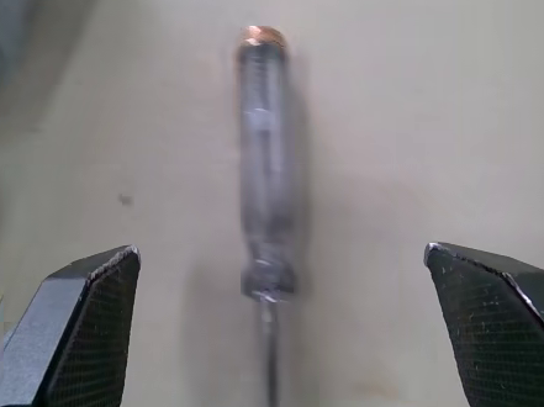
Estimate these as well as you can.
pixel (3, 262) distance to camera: 4.7 inches.
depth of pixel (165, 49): 5.5 inches.
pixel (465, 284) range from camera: 3.5 inches.
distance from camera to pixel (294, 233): 4.7 inches.
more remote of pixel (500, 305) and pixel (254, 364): Pixel (254, 364).
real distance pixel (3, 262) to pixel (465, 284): 4.2 inches.
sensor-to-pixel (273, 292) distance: 4.6 inches.
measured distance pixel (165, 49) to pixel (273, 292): 3.0 inches.
